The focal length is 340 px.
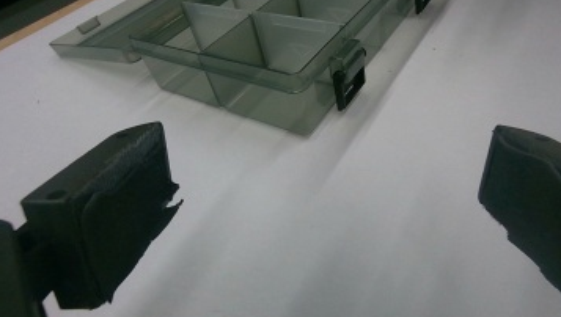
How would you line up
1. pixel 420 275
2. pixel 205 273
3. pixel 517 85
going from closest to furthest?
pixel 420 275
pixel 205 273
pixel 517 85

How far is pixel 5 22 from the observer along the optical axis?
4.651ft

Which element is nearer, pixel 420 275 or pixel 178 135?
pixel 420 275

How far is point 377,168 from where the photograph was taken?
0.162m

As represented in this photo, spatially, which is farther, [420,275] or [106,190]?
[420,275]

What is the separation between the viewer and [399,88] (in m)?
0.198

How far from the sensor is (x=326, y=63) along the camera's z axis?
0.168m

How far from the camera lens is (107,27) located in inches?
12.91

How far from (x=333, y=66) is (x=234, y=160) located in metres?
0.072

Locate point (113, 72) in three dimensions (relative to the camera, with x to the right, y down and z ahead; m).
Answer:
(-0.132, -0.068, 0.278)

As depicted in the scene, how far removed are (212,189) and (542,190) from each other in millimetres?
140

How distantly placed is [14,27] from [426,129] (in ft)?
5.918

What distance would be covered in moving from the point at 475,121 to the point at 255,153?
0.382 ft

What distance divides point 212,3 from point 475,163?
215mm

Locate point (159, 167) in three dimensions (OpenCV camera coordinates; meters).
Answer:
(-0.030, 0.002, 0.088)

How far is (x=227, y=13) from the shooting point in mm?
218

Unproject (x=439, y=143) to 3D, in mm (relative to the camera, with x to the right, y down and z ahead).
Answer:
(79, -7, 164)

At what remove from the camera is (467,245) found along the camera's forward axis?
0.418 feet

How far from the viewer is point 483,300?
0.373 ft

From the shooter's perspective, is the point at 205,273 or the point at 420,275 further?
the point at 205,273

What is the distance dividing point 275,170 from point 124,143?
0.331 feet

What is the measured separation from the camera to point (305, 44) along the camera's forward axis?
0.652 feet

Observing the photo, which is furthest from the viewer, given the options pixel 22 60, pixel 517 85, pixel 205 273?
pixel 22 60
